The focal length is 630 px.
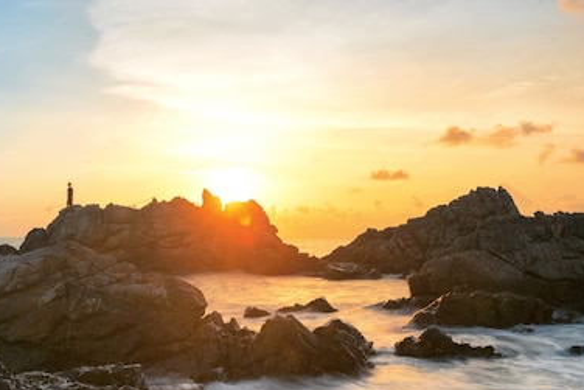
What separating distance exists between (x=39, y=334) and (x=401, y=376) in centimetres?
1067

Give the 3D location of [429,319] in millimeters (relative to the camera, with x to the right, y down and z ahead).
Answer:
(6405, 5858, 30040)

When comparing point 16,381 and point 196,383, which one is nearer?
point 16,381

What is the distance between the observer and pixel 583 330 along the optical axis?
94.6 feet

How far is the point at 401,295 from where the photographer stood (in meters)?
43.7

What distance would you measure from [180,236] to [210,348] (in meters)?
47.1

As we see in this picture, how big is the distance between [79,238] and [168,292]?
43379mm

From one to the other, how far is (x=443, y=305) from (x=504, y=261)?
834cm

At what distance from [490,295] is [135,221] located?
4160 cm

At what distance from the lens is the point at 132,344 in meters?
17.8

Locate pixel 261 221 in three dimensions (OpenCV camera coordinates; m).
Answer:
(-3.70, 3.24, 75.76)

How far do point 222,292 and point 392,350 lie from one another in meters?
24.5

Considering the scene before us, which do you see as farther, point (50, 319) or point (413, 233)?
point (413, 233)

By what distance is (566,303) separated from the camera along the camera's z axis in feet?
116

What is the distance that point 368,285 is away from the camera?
2096 inches

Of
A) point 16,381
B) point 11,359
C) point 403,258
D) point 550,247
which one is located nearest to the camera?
point 16,381

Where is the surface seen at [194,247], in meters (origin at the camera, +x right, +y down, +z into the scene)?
(-10.10, 5.52, 64.77)

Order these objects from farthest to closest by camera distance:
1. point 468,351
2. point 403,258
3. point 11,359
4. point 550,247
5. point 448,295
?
point 403,258 → point 550,247 → point 448,295 → point 468,351 → point 11,359

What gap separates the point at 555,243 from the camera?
38.1 m

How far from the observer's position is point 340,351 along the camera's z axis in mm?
19391

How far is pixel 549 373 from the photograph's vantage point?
2044 centimetres

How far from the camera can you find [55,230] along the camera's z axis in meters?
60.1

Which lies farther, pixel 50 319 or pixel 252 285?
pixel 252 285
